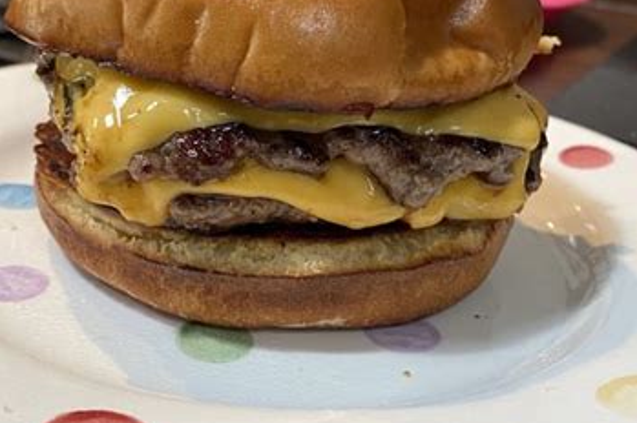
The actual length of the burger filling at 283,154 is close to 10 centimetres.
